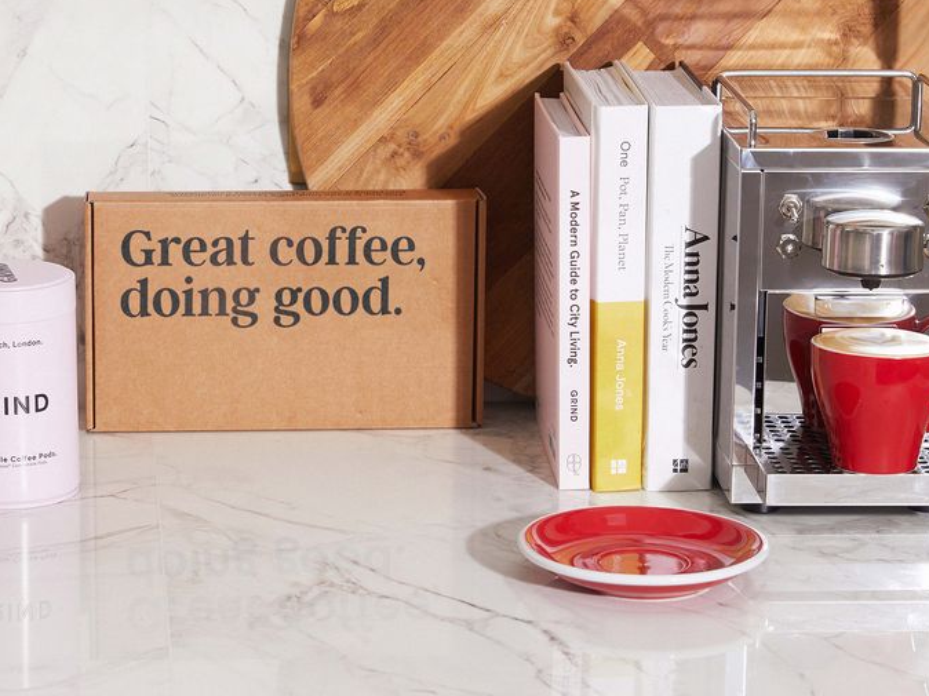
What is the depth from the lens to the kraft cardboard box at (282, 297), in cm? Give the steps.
Edges: (82, 310), (484, 310)
Real span across the line of sight ≈ 30.0 cm
Span in the image = 484 - 82 = 402 px
Focal length ≈ 1700 px
Distance from the camera = focal length × real span / span in the image = 1700 × 30.0 / 402 = 126.9 cm
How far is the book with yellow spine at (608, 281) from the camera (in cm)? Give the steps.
Edges: (603, 69), (632, 491)
Real span across the line of sight ≈ 28.4 cm
Span in the image = √((632 - 603)² + (491 - 69)²) = 423 px
Distance from the camera = focal length × real span / span in the image = 1700 × 28.4 / 423 = 114.1 cm
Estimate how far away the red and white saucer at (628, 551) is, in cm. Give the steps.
Edges: (519, 548), (768, 548)
Real span across the line of sight ≈ 15.1 cm
Span in the image = 768 - 519 = 249 px
Distance from the camera = focal length × real span / span in the image = 1700 × 15.1 / 249 = 103.1 cm
